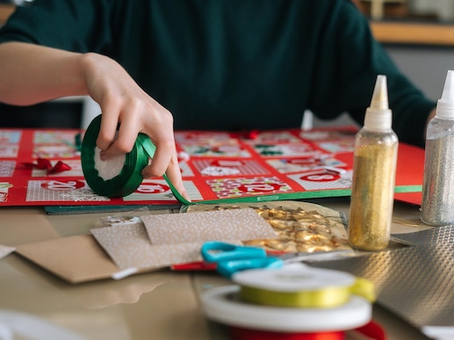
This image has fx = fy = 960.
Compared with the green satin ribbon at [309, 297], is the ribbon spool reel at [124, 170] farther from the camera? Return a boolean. true
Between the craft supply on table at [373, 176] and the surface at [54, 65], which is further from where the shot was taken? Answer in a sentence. Between the surface at [54, 65] and the craft supply on table at [373, 176], the one lying at greater depth is the surface at [54, 65].
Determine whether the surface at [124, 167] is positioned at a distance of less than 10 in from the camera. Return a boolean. false
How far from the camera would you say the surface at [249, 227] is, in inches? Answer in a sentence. The camera sees the surface at [249, 227] at a depth of 30.6 in.
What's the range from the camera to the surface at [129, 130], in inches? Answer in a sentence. Relative to the camera, the surface at [129, 130] sits at a depth of 32.7 in.
